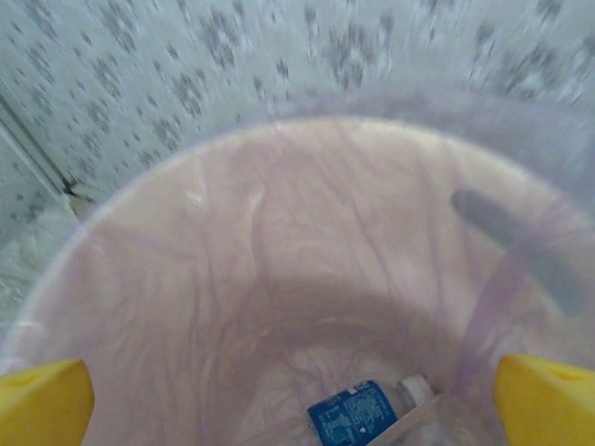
Taking depth into account, the blue-labelled bottle at pixel [356, 423] and the surface at [554, 254] are 237 mm apart.
The depth at the blue-labelled bottle at pixel [356, 423] is 352 mm.
The surface at [402, 380] is at a depth of 395 mm.
Between the surface at [569, 336] and the surface at [564, 378], the object deeper in the scene is the surface at [569, 336].
Measured from the camera, the surface at [356, 212] is 291 mm away.
